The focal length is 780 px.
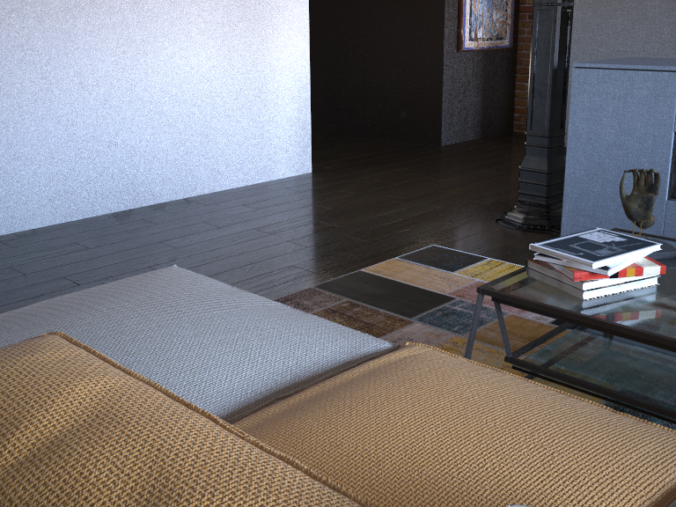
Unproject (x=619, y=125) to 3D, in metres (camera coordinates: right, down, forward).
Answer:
(1.25, -0.57, 3.46)

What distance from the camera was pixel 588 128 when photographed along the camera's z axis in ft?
11.7

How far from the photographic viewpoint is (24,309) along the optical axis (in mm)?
1922

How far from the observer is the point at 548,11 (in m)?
3.76

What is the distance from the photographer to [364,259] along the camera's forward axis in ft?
11.6

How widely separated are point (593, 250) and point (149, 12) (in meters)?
3.21

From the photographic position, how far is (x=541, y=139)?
155 inches

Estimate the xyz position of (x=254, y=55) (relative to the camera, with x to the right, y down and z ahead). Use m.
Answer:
(-0.53, -1.25, 4.89)

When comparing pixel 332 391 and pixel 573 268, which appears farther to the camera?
pixel 573 268

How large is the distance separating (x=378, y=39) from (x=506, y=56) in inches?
46.4

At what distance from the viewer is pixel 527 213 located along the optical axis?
13.2ft

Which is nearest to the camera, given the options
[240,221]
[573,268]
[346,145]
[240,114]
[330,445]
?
[330,445]

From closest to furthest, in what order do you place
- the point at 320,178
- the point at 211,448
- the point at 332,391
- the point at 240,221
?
the point at 211,448 → the point at 332,391 → the point at 240,221 → the point at 320,178

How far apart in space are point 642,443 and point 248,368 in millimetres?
746

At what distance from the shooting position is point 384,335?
8.74ft

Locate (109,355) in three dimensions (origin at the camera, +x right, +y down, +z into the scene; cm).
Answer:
(-46, 21, 158)

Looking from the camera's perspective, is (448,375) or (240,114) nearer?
(448,375)

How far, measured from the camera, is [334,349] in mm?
1706

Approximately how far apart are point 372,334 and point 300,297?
17.5 inches

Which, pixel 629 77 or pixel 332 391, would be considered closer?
pixel 332 391

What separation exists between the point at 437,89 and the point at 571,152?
2915mm

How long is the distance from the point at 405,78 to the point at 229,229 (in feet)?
10.3

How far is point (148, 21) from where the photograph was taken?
4.31 meters
